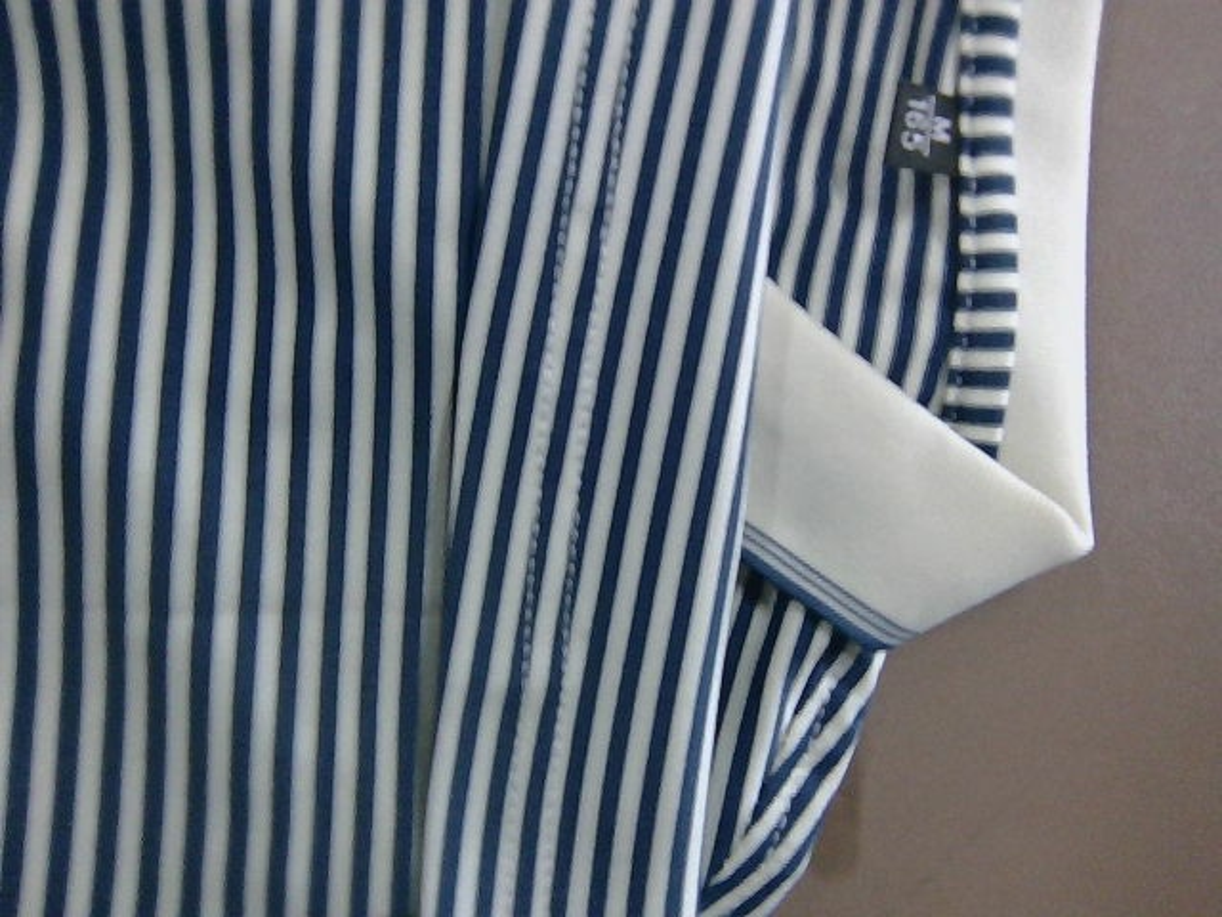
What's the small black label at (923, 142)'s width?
1.1 cm
